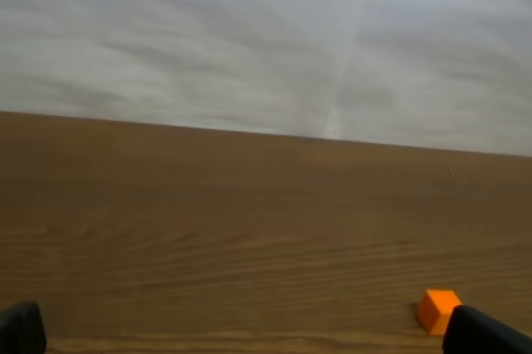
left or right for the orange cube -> right
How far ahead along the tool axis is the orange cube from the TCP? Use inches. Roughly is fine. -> 8
